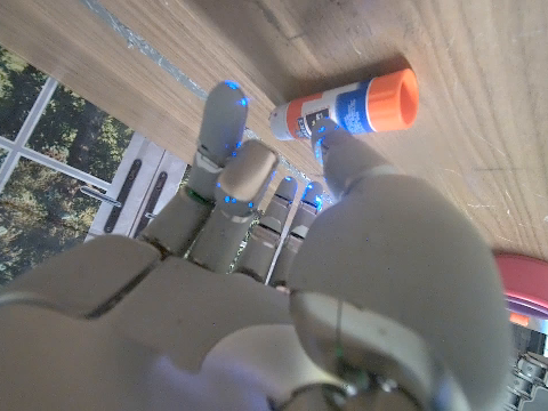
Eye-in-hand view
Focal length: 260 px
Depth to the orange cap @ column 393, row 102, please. Roughly 5.3 in.
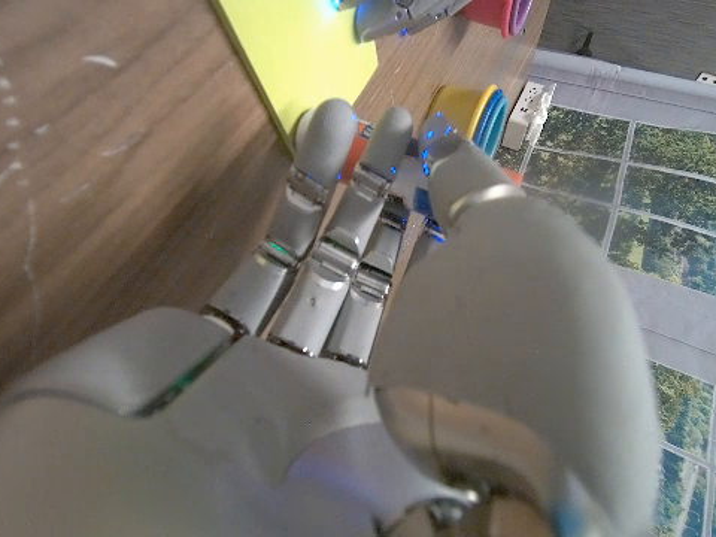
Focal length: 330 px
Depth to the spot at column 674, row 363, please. Roughly 20.0 in.
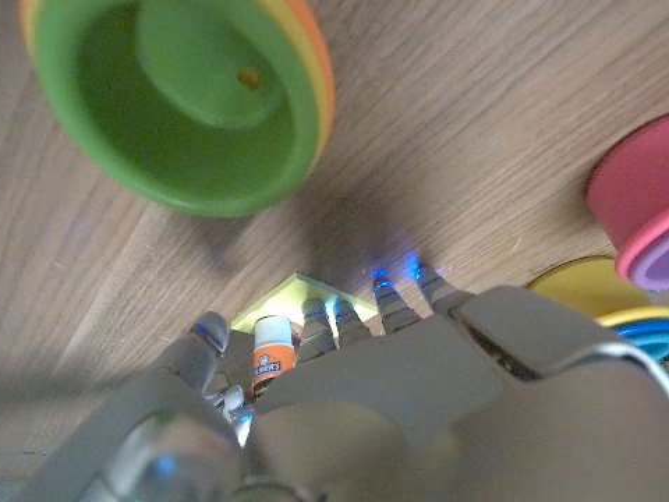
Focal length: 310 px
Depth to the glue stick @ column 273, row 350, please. Roughly 6.7 in.
